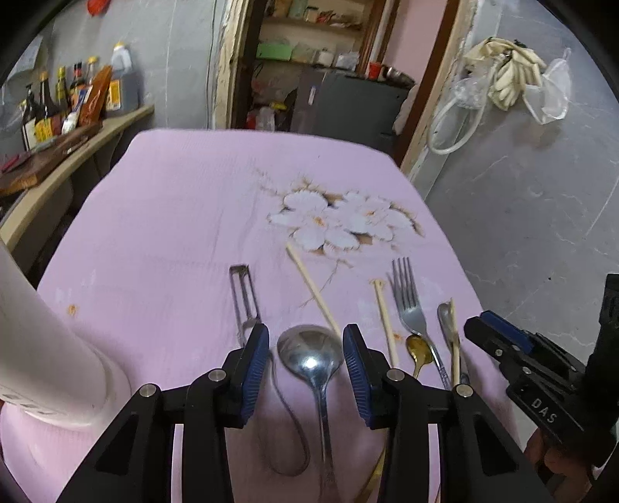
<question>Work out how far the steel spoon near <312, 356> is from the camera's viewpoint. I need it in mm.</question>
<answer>~144 mm</answer>
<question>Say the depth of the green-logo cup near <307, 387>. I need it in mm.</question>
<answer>can't see any green-logo cup</answer>
